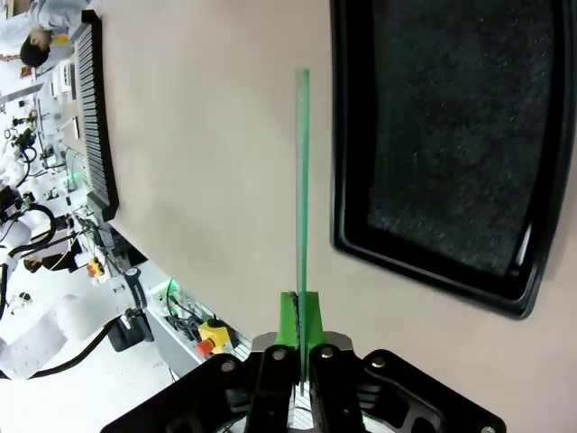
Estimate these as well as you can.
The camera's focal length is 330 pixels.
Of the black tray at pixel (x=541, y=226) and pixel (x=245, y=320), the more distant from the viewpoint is pixel (x=245, y=320).
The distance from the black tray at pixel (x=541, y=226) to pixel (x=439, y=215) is 6.2cm.
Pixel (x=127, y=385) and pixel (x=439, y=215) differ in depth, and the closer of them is pixel (x=439, y=215).
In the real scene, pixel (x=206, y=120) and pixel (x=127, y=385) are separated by 318.5cm, point to point.
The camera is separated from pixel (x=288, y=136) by 25.8cm.
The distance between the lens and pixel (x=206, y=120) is 33.4cm.
